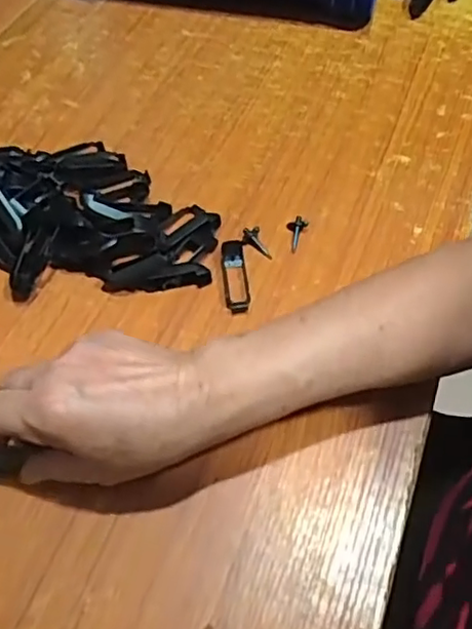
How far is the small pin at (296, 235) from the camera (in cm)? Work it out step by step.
Edge pixels: (307, 220), (291, 252)
Actual span ≈ 2.7 cm
Span in pixels = √((307 − 291)² + (252 − 220)²) = 36 px
Focal length ≈ 620 px
Depth = focal length × actual span / span in pixels = 620 × 2.7 / 36 = 46.5 cm
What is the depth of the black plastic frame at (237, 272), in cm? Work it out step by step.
Edge pixels: (230, 240), (239, 313)
Actual span ≈ 5.5 cm
Span in pixels = √((239 − 230)² + (313 − 240)²) = 74 px
Depth = focal length × actual span / span in pixels = 620 × 5.5 / 74 = 46.1 cm
